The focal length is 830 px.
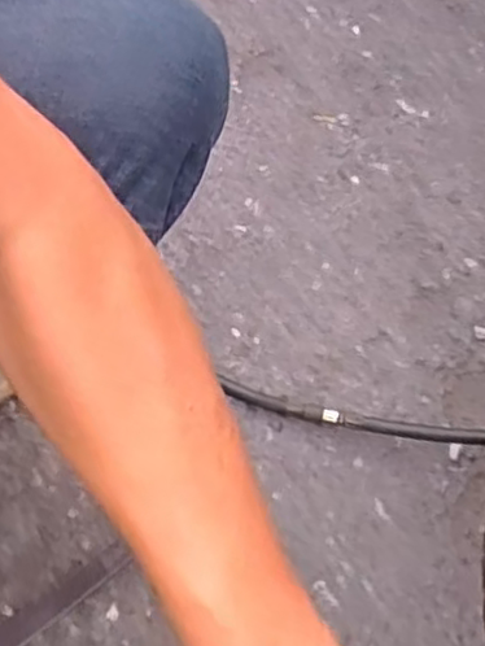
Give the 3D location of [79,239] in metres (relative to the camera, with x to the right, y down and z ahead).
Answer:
(-0.057, -0.029, 0.288)

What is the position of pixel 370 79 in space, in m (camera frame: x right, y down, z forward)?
(0.125, -0.237, 0.800)

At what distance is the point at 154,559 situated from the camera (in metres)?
0.327

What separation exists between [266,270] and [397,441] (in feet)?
0.545

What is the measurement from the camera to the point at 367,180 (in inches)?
29.53

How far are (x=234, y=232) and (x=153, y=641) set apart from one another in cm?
31.5

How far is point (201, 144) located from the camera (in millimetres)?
386

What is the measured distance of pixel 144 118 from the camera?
347 millimetres

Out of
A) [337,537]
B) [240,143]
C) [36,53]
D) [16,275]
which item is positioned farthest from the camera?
[240,143]

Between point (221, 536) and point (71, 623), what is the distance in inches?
11.91

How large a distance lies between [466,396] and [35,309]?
0.442 m

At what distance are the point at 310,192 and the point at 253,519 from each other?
44.9cm

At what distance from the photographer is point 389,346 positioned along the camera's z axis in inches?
26.58

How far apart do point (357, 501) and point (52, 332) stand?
37.9 centimetres

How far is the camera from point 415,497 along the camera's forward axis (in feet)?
2.062

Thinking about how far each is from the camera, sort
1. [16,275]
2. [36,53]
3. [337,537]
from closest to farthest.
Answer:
[16,275], [36,53], [337,537]

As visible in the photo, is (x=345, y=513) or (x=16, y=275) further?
(x=345, y=513)

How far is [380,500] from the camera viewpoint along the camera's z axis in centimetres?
62.5

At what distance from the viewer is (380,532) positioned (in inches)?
24.15

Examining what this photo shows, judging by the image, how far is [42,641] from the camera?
1.908ft

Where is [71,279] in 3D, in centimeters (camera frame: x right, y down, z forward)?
(-6.0, -1.5, 28.9)

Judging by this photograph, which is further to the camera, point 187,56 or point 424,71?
point 424,71
